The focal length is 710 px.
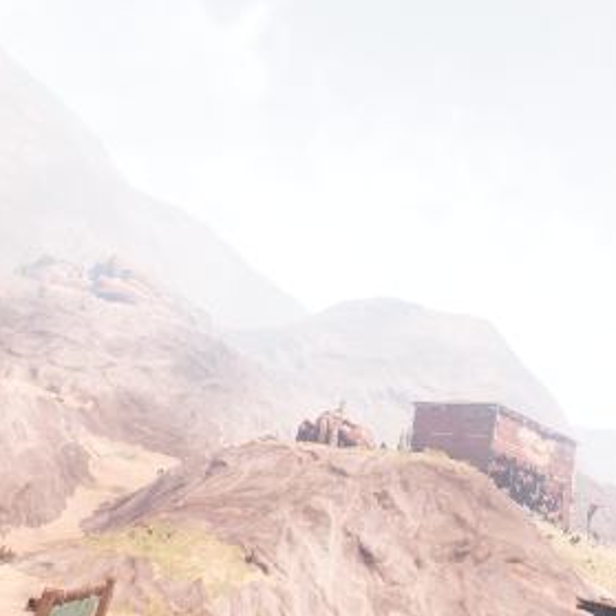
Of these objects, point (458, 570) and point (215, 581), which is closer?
point (215, 581)

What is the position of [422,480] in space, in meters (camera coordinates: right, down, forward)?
(5.71, 7.73, 35.66)

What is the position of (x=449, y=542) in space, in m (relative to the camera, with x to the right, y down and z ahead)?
(6.34, 9.61, 32.77)

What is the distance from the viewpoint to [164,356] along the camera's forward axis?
7233cm

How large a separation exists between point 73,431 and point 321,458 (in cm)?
2425

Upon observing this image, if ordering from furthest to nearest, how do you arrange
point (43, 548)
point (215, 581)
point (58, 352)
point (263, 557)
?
1. point (58, 352)
2. point (43, 548)
3. point (263, 557)
4. point (215, 581)

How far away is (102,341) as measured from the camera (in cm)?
7091

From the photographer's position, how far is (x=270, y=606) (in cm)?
2850

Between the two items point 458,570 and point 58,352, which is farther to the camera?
point 58,352

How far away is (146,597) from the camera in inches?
1065

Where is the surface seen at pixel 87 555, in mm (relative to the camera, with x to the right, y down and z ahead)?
(-7739, 8460, 29291)

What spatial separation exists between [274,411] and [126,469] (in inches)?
933

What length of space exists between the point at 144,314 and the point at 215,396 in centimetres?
1220

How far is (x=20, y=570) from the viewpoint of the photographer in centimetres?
2895

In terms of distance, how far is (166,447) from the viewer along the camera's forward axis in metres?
64.8

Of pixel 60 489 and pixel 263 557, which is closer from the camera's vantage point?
pixel 263 557

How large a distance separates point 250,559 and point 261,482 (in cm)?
604

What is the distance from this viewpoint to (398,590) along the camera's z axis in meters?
30.6

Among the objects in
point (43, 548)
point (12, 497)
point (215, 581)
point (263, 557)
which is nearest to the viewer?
point (215, 581)

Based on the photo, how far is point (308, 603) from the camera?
2916 cm

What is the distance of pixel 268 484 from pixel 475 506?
9.82 m

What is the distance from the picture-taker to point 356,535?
32.8m

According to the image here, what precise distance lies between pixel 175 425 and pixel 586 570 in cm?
3923
